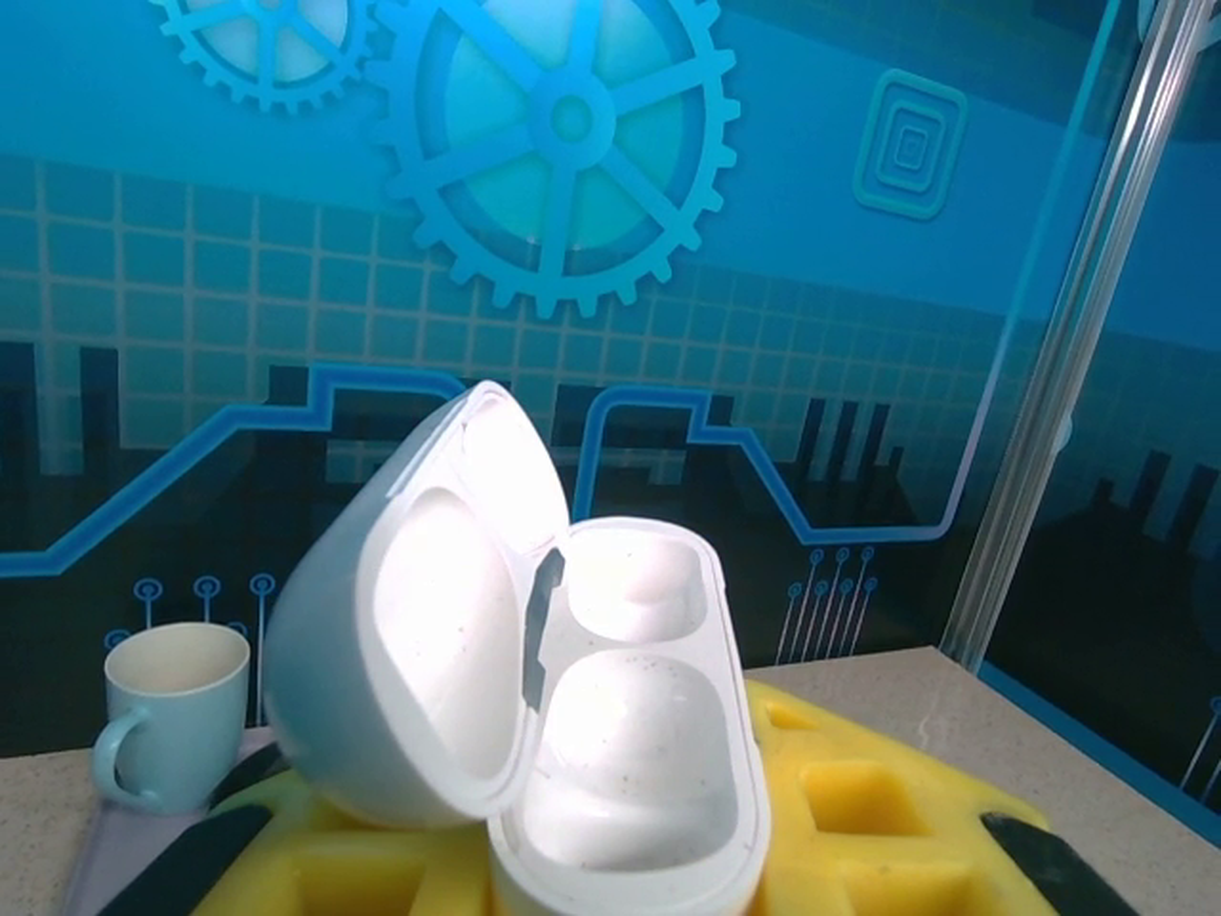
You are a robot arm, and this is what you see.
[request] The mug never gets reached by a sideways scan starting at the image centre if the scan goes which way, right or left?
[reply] Right.
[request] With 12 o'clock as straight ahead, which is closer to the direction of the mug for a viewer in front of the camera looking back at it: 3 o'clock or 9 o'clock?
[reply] 3 o'clock.
